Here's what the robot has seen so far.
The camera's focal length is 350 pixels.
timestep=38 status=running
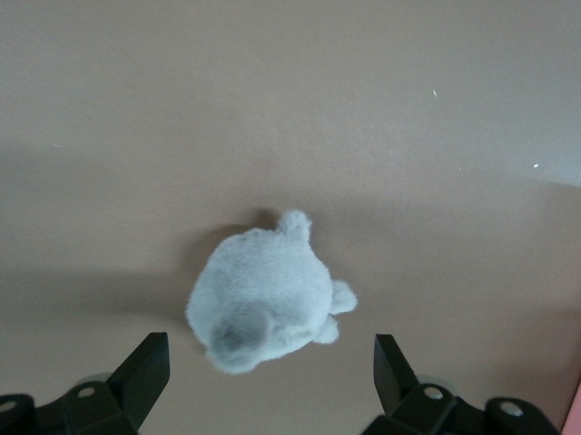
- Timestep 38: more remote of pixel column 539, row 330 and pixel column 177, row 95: pixel column 539, row 330
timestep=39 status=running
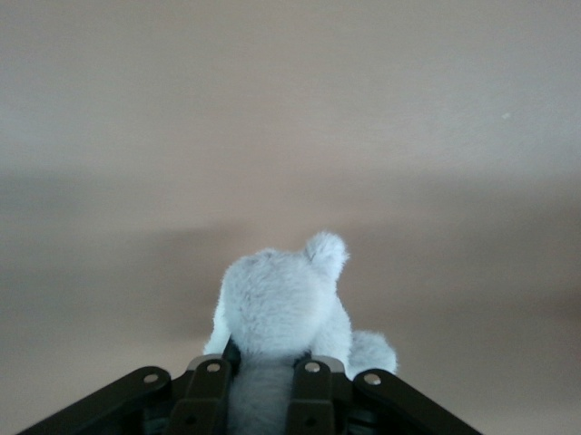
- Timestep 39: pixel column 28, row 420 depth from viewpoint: 0.299 m
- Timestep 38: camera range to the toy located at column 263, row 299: 0.194 m
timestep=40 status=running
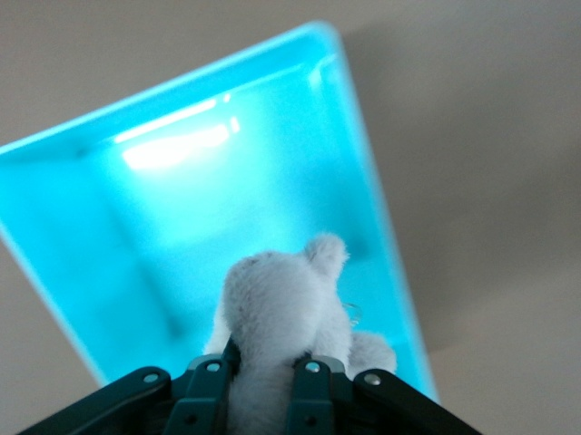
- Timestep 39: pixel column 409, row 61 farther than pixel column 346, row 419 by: 0.182 m
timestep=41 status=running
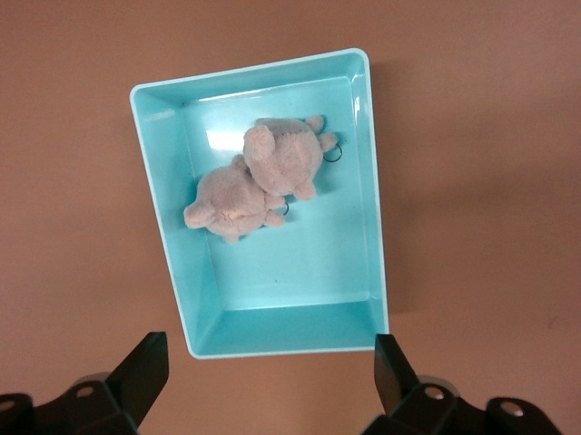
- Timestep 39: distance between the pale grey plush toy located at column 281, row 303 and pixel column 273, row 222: 0.162 m
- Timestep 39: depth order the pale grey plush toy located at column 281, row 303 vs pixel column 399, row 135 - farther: pixel column 399, row 135
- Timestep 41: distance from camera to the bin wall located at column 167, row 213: 0.406 m
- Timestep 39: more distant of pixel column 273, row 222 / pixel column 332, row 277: pixel column 273, row 222
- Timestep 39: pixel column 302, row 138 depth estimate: 0.288 m
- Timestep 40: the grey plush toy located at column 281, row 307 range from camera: 0.141 m
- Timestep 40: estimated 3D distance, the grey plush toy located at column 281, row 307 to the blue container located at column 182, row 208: 0.216 m
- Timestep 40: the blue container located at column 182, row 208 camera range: 0.327 m
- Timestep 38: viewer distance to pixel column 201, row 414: 0.264 m
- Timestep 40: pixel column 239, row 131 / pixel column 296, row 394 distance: 0.245 m
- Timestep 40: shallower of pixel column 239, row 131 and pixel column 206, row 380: pixel column 206, row 380
